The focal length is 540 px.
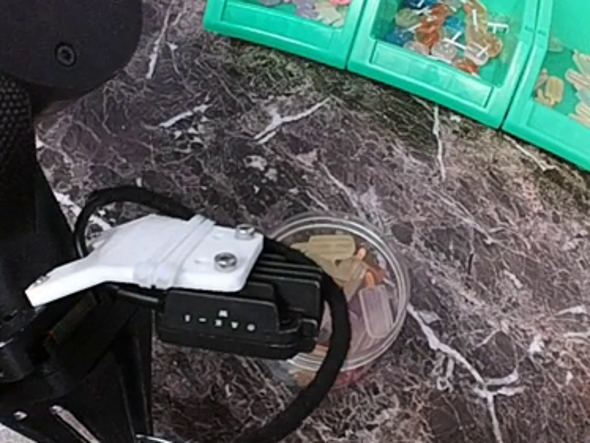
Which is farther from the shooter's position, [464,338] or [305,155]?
[305,155]

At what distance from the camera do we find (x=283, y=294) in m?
0.17

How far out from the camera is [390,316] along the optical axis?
0.27 meters

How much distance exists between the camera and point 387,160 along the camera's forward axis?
0.38 meters

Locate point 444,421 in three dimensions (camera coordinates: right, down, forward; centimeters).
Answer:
(8.8, 11.4, 29.0)

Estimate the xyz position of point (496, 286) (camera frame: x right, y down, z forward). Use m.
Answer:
(0.132, 0.040, 0.336)

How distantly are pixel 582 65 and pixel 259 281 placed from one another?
1.415ft

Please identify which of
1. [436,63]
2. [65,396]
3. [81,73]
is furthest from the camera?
[436,63]

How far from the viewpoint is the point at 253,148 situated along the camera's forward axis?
0.38 m

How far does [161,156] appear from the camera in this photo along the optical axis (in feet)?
1.23

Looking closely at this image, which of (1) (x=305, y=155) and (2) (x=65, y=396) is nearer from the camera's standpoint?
(2) (x=65, y=396)

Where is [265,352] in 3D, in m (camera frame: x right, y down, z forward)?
(-0.009, 0.040, 0.164)

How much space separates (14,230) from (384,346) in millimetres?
183

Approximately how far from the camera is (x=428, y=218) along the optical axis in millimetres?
359

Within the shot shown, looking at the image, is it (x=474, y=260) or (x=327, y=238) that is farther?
(x=474, y=260)

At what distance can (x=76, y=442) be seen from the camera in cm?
18.8

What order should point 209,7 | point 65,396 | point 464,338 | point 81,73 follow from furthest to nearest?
1. point 209,7
2. point 464,338
3. point 65,396
4. point 81,73

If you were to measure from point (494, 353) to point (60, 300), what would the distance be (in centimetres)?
25.5

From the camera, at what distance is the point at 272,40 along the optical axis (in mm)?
399

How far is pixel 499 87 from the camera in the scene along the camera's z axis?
36.1cm

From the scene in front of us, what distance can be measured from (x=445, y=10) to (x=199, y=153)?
26.5 cm

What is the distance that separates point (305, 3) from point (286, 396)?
33.8cm

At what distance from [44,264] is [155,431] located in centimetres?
15.0
